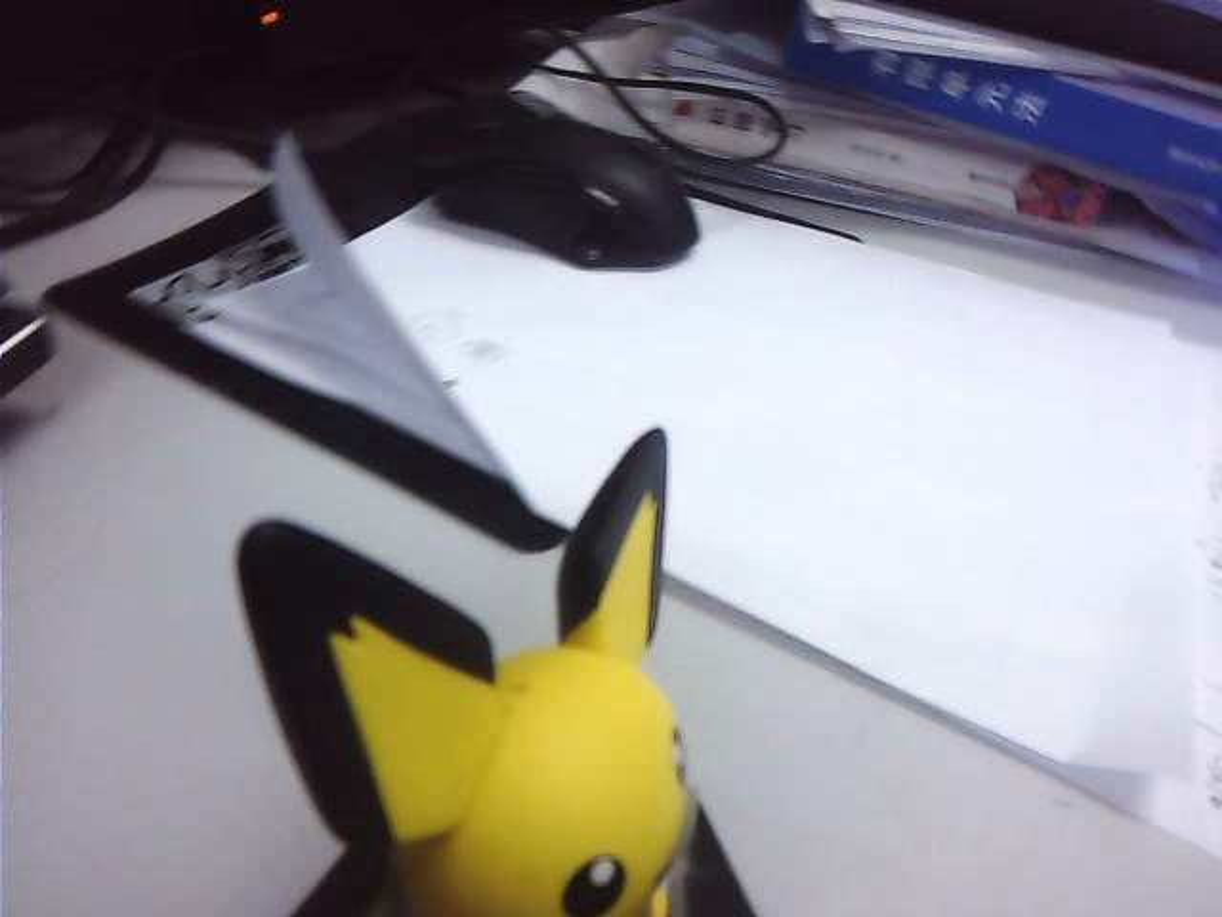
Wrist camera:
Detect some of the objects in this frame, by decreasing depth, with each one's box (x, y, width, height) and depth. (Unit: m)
1. black cable: [143, 113, 132, 44], 0.386 m
2. black cable: [0, 126, 166, 124], 0.354 m
3. blue book: [785, 10, 437, 191], 0.341 m
4. black cable: [0, 118, 124, 77], 0.335 m
5. black cable: [0, 193, 50, 21], 0.323 m
6. black computer mouse: [391, 94, 308, 173], 0.321 m
7. white paper sheet: [271, 136, 231, 338], 0.286 m
8. black mouse pad: [46, 145, 517, 405], 0.277 m
9. white paper sheet: [353, 206, 850, 568], 0.239 m

